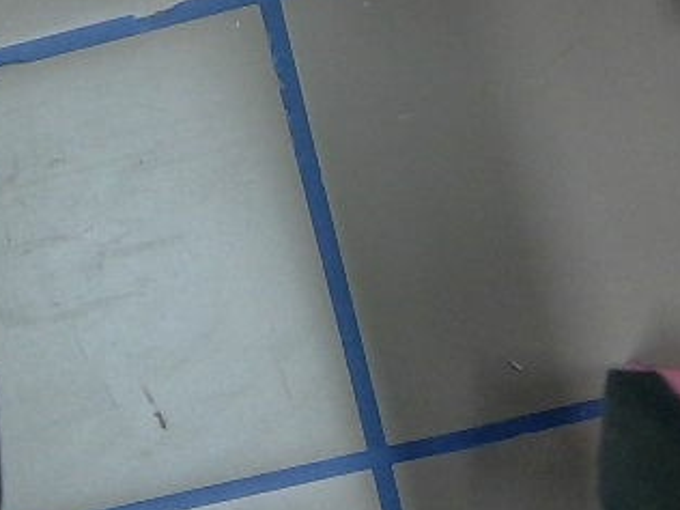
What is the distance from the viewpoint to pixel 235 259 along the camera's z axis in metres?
0.49

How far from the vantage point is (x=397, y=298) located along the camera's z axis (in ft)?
1.63

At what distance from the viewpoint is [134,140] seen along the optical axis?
0.47 metres

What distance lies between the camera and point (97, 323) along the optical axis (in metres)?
0.49

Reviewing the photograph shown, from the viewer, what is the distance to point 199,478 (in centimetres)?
51.3

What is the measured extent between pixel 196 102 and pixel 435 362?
172mm

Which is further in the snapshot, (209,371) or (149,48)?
(209,371)

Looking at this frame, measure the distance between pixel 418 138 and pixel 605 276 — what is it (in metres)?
0.11

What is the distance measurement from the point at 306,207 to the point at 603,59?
6.05 inches

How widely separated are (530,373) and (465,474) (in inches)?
2.38

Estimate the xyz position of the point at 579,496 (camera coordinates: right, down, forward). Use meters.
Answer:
(0.117, 0.118, 0.529)

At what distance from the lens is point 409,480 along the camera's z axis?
521 millimetres

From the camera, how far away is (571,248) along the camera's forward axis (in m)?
0.50

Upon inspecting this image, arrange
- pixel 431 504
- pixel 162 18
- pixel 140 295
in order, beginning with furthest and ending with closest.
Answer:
pixel 431 504 → pixel 140 295 → pixel 162 18

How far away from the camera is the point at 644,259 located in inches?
19.71

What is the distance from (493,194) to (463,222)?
0.063ft

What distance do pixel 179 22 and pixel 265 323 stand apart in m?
0.15

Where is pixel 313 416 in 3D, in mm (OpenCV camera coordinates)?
(-14, 79, 509)

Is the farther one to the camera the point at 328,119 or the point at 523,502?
the point at 523,502

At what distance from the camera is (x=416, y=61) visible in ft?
1.54

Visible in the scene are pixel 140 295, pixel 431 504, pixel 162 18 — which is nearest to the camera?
pixel 162 18

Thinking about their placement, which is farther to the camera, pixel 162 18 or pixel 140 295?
pixel 140 295

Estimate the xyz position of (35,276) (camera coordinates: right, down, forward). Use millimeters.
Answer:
(-148, 11, 482)
